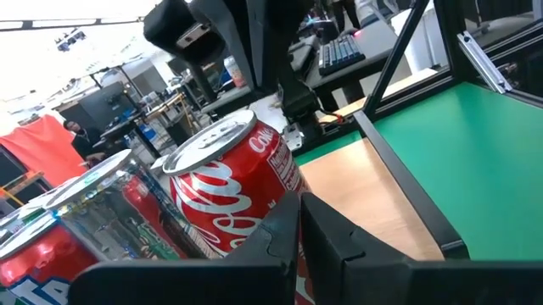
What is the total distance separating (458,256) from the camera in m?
0.129

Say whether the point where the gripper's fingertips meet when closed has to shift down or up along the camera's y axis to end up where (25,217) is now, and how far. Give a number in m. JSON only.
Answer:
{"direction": "down", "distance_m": 0.034}

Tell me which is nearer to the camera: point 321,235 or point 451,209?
point 321,235

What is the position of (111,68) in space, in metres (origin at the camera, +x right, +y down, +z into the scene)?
(-2.710, -1.453, 4.544)

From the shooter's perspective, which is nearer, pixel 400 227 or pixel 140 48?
pixel 400 227

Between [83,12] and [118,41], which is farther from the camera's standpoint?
[118,41]

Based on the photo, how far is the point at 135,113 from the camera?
415.4 centimetres

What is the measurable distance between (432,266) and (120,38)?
5.506 meters

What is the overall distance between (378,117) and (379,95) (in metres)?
0.053

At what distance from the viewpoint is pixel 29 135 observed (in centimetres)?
405.9

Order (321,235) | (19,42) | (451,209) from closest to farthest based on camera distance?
1. (321,235)
2. (451,209)
3. (19,42)

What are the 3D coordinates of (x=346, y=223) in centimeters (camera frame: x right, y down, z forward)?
(2.0, 1.9, 7.6)

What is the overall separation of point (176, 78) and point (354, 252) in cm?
537.6

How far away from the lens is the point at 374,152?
0.280 meters

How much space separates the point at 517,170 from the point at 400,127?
242 mm

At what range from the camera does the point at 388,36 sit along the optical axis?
1008mm

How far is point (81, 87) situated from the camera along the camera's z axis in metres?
4.441

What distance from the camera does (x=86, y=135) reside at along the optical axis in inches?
154.76

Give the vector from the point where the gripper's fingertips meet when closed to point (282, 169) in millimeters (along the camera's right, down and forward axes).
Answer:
(-6, -12, 30)

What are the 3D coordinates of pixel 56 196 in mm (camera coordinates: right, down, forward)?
(-122, 23, 153)

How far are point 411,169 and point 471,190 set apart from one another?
99mm

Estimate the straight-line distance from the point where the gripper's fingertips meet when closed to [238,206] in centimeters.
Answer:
3.2

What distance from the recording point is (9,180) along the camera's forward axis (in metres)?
3.466

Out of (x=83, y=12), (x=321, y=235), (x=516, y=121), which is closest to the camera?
(x=321, y=235)

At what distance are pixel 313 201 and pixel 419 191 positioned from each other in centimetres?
10.4

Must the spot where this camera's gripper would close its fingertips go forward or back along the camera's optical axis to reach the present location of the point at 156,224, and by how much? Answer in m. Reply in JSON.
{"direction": "forward", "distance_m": 0.048}

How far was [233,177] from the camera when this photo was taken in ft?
0.407
